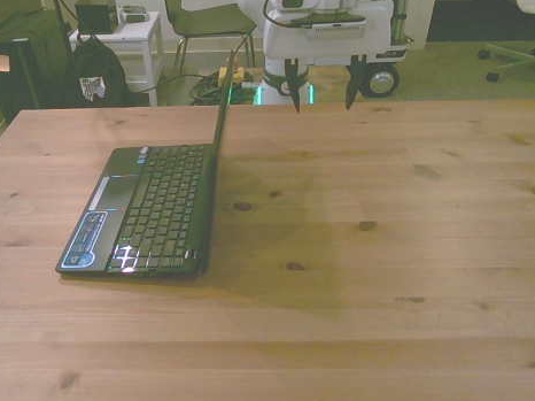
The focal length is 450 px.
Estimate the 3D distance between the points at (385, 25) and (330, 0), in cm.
10.6
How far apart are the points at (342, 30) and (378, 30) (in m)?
0.054
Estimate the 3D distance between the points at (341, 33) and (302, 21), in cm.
6.5
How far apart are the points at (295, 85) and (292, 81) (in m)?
0.010
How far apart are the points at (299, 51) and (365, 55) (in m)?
0.108
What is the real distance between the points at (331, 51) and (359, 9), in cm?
7.3
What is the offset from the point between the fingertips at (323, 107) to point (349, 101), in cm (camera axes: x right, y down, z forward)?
4.0, -0.8, -1.7
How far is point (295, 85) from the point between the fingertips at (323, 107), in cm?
6.9
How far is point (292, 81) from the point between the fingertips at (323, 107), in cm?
7.8
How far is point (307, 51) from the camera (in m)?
0.704
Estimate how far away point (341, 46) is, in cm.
70.0
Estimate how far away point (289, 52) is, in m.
0.705
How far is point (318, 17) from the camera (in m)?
0.672
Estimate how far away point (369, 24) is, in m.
0.687
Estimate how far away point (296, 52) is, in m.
0.705
